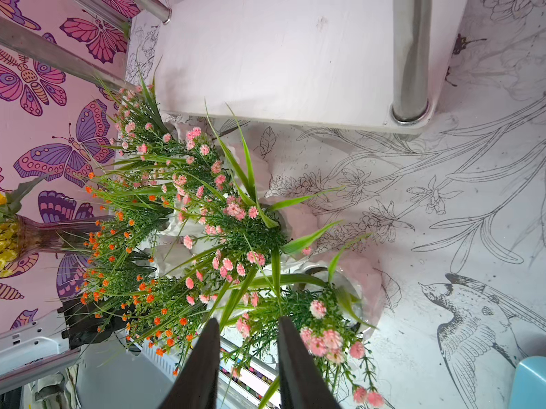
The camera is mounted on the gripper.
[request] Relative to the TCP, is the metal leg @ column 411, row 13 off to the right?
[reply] yes
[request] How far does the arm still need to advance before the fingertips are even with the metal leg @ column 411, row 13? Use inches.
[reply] 3.1
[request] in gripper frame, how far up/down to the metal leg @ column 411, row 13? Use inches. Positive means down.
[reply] -4.5
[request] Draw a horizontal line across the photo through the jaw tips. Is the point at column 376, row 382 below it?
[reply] yes
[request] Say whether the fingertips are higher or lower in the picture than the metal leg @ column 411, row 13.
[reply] lower
